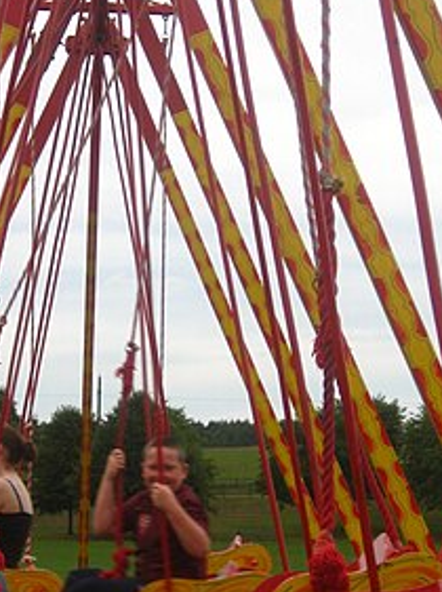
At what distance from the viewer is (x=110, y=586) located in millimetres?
6229

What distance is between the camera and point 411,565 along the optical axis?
180 inches

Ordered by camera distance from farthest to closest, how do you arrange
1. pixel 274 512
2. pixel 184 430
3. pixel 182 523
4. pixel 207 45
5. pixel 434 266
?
pixel 184 430 → pixel 207 45 → pixel 182 523 → pixel 274 512 → pixel 434 266

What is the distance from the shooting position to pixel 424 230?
2971 millimetres

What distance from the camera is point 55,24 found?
6.43 metres

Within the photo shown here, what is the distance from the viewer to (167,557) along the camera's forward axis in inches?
225

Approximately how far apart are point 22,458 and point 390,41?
375 centimetres

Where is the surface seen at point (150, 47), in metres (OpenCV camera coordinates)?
(-0.40, -1.42, 8.28)

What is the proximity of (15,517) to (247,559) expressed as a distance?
1709mm

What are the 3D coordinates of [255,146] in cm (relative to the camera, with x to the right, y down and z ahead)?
(10, -43, 422)

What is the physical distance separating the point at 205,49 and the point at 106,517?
8.18 feet

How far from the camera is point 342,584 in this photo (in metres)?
3.43

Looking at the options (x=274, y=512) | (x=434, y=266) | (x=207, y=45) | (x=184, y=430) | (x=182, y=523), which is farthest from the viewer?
(x=184, y=430)

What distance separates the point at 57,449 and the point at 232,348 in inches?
1026

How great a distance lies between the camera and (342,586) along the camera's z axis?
11.3 ft

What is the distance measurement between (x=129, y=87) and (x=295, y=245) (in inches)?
55.3

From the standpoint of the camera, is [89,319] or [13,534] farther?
[89,319]

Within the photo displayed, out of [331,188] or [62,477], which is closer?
[331,188]

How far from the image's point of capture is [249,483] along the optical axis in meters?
39.5

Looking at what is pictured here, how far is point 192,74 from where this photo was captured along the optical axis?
608cm

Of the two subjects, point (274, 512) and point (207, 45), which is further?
point (207, 45)

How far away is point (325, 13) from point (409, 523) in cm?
416

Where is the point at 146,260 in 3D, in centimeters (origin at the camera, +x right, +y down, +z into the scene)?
(-33, -16, 631)
